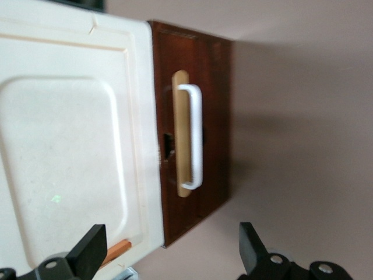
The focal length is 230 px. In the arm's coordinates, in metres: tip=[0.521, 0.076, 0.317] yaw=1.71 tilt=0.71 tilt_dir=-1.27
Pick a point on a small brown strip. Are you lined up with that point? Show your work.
Small brown strip: pixel (117, 252)
Going straight down, the gripper lands at: (295, 135)
Gap right in the picture ≈ -0.134 m
Gap up in the picture ≈ -0.127 m
Picture right, in the arm's axes = (cos(yaw), sin(yaw)) = (cos(1.71), sin(1.71)) = (-0.139, 0.990)
Picture up, in the arm's axes = (-sin(yaw), cos(yaw)) = (-0.990, -0.139)
Move = gap right × picture right + gap up × picture up = -0.134 × (-0.139, 0.990) + (-0.127) × (-0.990, -0.139) = (0.144, -0.115) m
Goal = tip + move = (0.521, 0.076) + (0.144, -0.115) = (0.665, -0.039) m
Distance to move = √(0.144² + (-0.115)²) = 0.184 m
Lined up (within 0.02 m)? 0.184 ≥ 0.02, so no
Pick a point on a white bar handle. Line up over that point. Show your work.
White bar handle: pixel (197, 134)
Going straight down, the gripper lands at: (295, 135)
Gap right in the picture ≈ -0.103 m
Gap up in the picture ≈ 0.013 m
Picture right, in the arm's axes = (cos(yaw), sin(yaw)) = (cos(1.71), sin(1.71)) = (-0.139, 0.990)
Picture up, in the arm's axes = (-sin(yaw), cos(yaw)) = (-0.990, -0.139)
Move = gap right × picture right + gap up × picture up = -0.103 × (-0.139, 0.990) + 0.013 × (-0.990, -0.139) = (0.001, -0.104) m
Goal = tip + move = (0.521, 0.076) + (0.001, -0.104) = (0.522, -0.028) m
Distance to move = √(0.001² + (-0.104)²) = 0.104 m
Lined up already (within 0.02 m)? 0.104 ≥ 0.02, so no
